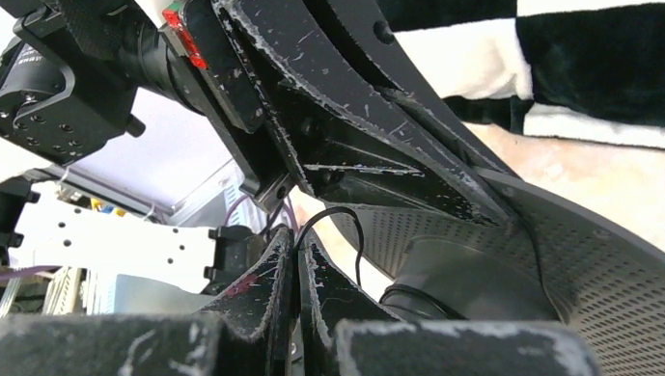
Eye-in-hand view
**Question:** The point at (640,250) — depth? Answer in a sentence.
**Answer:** By my estimate, the point at (640,250) is 12.7 centimeters from the camera.

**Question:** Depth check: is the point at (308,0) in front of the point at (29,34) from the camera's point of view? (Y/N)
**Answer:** Y

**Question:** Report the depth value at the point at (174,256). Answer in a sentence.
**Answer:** The estimated depth of the point at (174,256) from the camera is 44.5 centimeters.

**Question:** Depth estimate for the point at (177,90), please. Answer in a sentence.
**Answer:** From the lens, the point at (177,90) is about 17.7 centimeters away.

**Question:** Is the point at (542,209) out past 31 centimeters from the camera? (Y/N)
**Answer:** N

